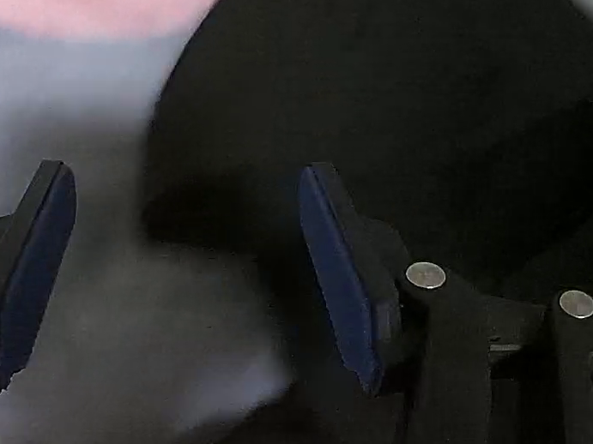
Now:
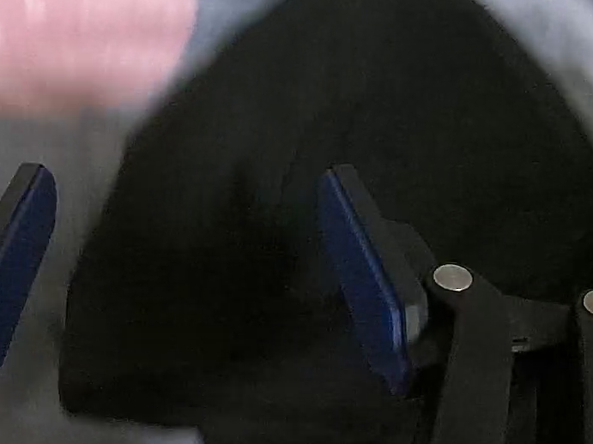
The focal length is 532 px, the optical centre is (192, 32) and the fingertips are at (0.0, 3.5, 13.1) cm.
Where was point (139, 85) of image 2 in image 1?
[189, 7]
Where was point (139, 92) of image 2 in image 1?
[189, 12]
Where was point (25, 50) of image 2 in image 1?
out of view
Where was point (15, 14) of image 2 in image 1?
out of view
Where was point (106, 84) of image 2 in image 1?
[163, 8]
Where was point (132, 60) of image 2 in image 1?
out of view
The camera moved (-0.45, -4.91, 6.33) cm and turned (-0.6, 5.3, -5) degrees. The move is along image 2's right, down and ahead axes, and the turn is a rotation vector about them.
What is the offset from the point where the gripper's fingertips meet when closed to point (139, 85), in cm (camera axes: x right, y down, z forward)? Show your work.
In image 1: (189, 7)
Lens distortion: small
With the camera's turn undone = (189, 7) rotated by (0.6, -5.3, 5) degrees = (142, -1)
Shift in y = -1 − 85 = -86 px
Pixels from centre = -1 − 32 = -33 px
Depth = (focal length × move down − pixels from centre × move ahead) / shift = (532 × (-4.91) − (-33) × 6.33) / (-86) = (-2612.12 − (-208.89)) / (-86) = -2403.23 / (-86) = 27.9 cm
Right of the camera = (x − centre x) × depth / focal length = (139 − 192) × 27.9 / 532 = -2.8 cm
Down from the camera = (y − centre y) × depth / focal length = (85 − 32) × 27.9 / 532 = 2.8 cm
From the fingertips = (right, down, depth) − fingertips = (-2.8, 2.8, 27.9) − (0.0, 3.5, 13.1) = (-2.8, -0.7, 14.8) cm
Would closing now pinch that exact spot? no
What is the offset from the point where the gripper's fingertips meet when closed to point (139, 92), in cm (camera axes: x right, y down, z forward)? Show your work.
In image 1: (189, 12)
Lens distortion: small
With the camera's turn undone = (189, 12) rotated by (0.6, -5.3, 5) degrees = (142, 4)
Shift in y = 4 − 92 = -88 px
Pixels from centre = 4 − 32 = -28 px
Depth = (focal length × move down − pixels from centre × move ahead) / shift = (532 × (-4.91) − (-28) × 6.33) / (-88) = (-2612.12 − (-177.24)) / (-88) = -2434.88 / (-88) = 27.7 cm
Right of the camera = (x − centre x) × depth / focal length = (139 − 192) × 27.7 / 532 = -2.8 cm
Down from the camera = (y − centre y) × depth / focal length = (92 − 32) × 27.7 / 532 = 3.1 cm
From the fingertips = (right, down, depth) − fingertips = (-2.8, 3.1, 27.7) − (0.0, 3.5, 13.1) = (-2.8, -0.4, 14.6) cm
Would closing now pinch that exact spot? no
